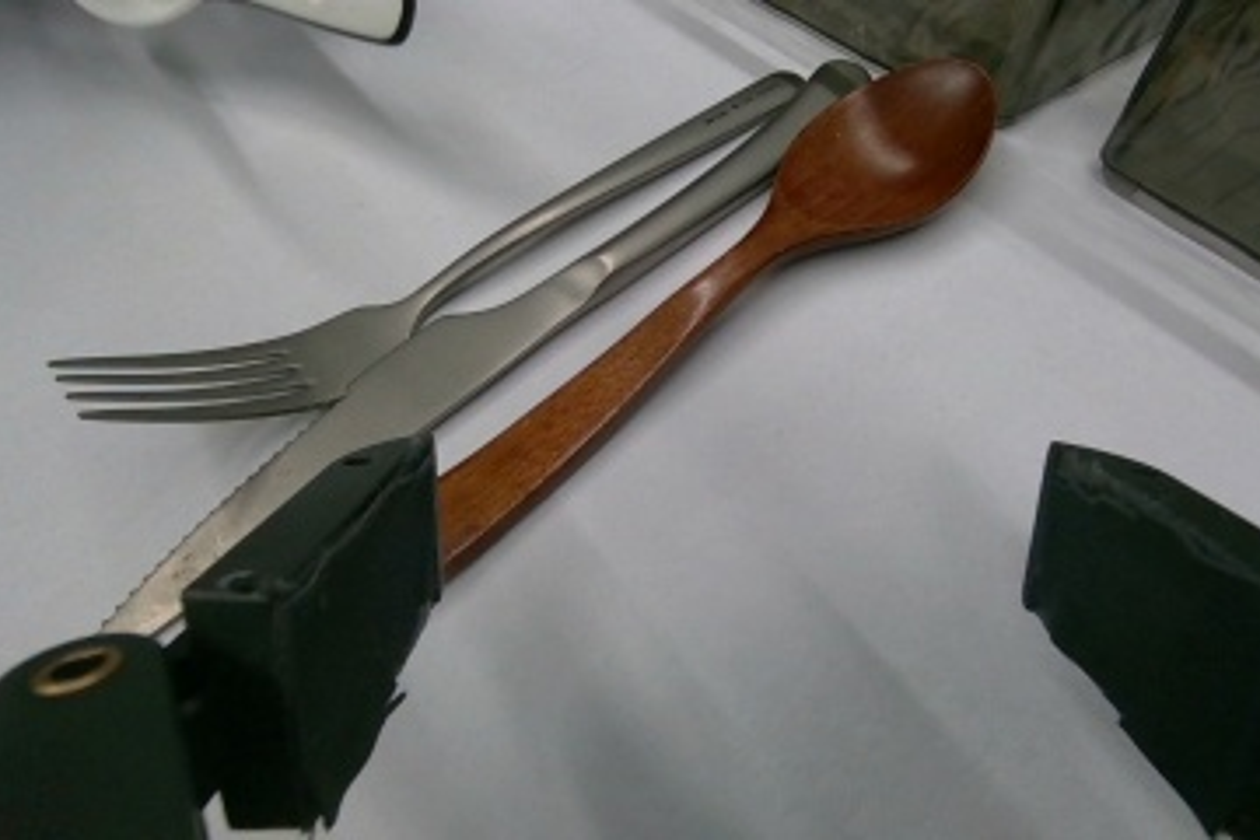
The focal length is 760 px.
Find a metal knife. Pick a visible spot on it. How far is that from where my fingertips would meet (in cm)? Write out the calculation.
Where the fingertips would meet: pixel (717, 464), depth ~ 11.2 cm
Metal knife: pixel (463, 348), depth ~ 15.8 cm
Forward = object depth - fingertip depth = 15.8 - 11.2 = 4.6 cm
Right of the fingertips ~ -4.9 cm
Down from the fingertips ~ -2.1 cm
Distance = sqrt(forward**2 + right**2 + down**2) = sqrt(4.6**2 + (-4.9)**2 + (-2.1)**2) = 7.0 cm
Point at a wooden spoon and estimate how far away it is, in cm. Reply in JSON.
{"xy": [887, 152], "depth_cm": 17.6}
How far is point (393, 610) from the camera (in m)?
0.075
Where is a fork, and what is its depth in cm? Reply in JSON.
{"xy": [285, 376], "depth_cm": 15.5}
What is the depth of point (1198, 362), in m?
0.156
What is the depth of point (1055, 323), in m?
0.163
